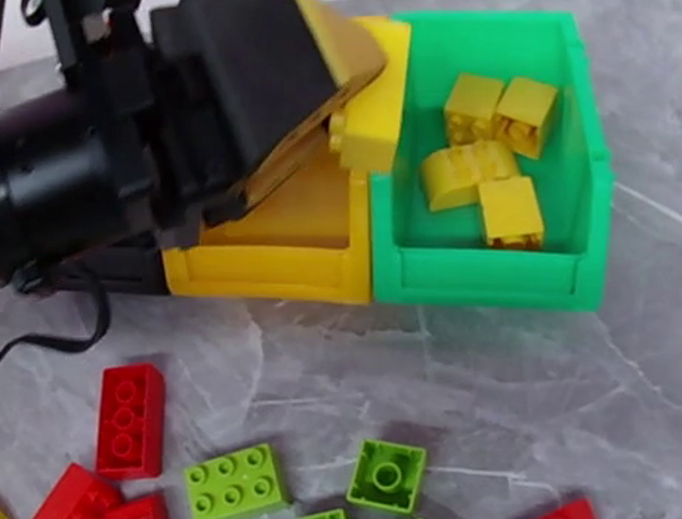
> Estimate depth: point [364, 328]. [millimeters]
It's 352 mm away.
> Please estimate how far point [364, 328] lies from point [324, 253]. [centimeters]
About 5.2 cm.
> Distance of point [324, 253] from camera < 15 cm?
No.
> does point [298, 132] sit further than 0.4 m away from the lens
No.
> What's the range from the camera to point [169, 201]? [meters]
Depth: 0.178 m.
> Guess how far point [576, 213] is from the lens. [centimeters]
That's 32.7 cm.
